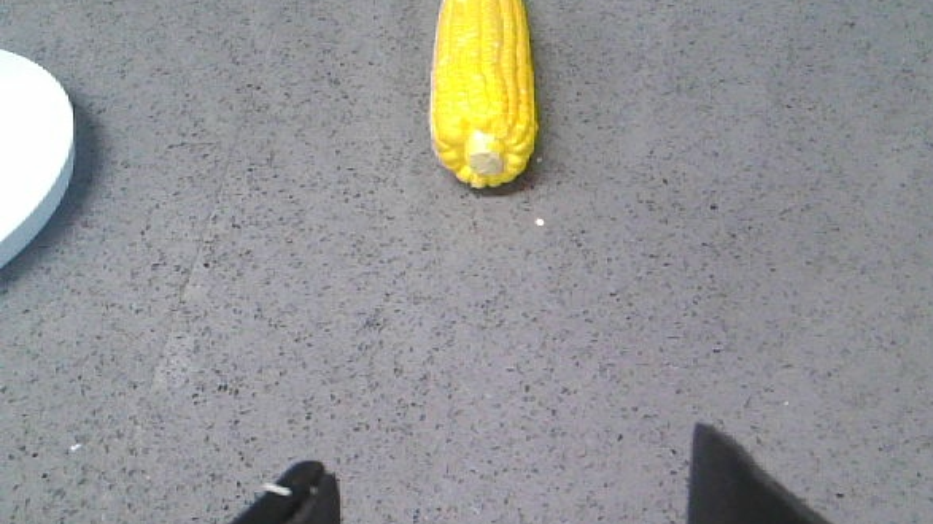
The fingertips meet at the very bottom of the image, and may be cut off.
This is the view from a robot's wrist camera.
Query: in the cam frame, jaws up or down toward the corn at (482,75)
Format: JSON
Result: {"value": "up"}
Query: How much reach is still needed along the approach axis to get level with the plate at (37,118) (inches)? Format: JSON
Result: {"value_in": 11.7}
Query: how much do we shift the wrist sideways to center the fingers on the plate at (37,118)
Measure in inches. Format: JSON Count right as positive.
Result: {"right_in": -9.3}
